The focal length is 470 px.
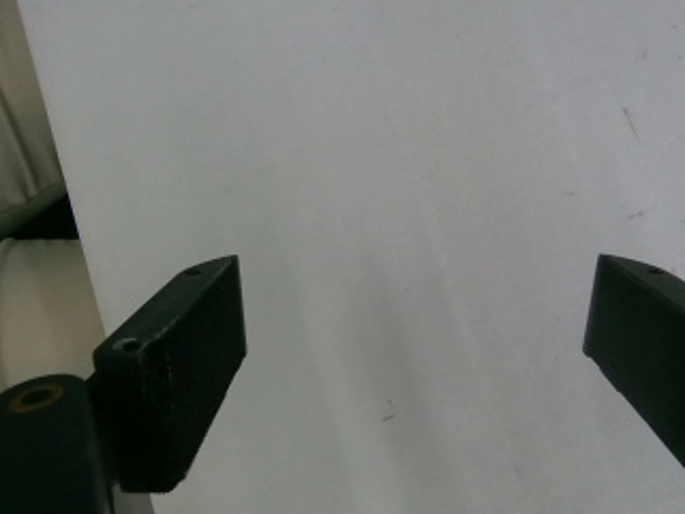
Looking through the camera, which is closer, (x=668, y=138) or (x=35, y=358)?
(x=668, y=138)

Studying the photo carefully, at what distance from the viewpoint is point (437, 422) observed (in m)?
0.180

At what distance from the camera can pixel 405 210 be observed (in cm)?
19.3

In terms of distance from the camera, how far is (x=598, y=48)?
19.4 cm

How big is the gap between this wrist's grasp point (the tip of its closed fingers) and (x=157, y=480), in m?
0.065

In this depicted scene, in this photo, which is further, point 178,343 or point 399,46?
point 399,46

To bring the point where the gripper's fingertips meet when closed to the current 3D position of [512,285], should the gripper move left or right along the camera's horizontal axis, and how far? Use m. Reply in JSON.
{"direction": "right", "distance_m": 0.053}

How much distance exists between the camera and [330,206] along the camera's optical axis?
0.197 metres

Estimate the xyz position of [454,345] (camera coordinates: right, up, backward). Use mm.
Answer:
(45, -35, -183)

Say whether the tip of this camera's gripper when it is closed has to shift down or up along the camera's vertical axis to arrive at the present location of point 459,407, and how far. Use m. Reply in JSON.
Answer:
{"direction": "down", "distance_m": 0.053}

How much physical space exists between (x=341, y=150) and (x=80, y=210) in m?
0.117

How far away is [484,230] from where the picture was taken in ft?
0.619

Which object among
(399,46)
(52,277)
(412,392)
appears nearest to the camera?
(412,392)

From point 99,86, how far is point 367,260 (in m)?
0.146

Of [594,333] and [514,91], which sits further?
[514,91]

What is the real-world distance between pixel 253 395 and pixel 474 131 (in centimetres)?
14.2

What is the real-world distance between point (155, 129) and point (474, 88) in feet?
0.463

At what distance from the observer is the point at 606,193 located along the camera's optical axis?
0.607ft

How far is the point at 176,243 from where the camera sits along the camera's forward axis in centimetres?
20.2

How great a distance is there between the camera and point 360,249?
19.3 centimetres

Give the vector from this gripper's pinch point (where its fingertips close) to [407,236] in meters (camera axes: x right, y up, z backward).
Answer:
(0.011, 0.015, -0.080)

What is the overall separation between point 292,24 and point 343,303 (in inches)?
5.01

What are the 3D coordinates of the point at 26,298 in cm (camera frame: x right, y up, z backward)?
(-21.9, -2.9, -33.6)

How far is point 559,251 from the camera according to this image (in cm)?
18.4

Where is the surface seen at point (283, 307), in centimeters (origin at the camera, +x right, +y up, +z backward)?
(-2.4, -2.1, -19.3)

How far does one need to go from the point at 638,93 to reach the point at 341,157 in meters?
0.130

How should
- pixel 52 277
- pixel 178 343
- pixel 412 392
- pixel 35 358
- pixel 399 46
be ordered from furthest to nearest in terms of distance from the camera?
1. pixel 52 277
2. pixel 35 358
3. pixel 399 46
4. pixel 412 392
5. pixel 178 343
